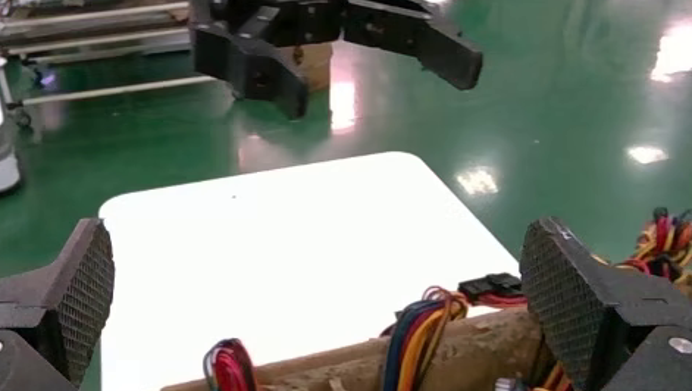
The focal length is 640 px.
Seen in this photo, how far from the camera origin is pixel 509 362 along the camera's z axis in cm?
42.9

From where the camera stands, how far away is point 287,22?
1.163 ft

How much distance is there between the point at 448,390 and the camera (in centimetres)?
42.0

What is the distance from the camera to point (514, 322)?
1.392 ft

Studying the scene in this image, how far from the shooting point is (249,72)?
0.884 ft

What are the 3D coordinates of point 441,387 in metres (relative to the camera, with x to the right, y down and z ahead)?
(0.060, 0.123, 0.417)

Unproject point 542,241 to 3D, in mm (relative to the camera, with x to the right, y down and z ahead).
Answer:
(42, 10, 143)

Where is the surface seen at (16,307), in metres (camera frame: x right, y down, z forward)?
(-0.057, 0.019, 0.104)

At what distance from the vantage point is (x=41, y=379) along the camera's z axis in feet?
0.285

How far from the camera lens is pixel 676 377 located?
95mm

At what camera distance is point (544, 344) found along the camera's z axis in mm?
428

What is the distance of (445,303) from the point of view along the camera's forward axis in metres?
0.416
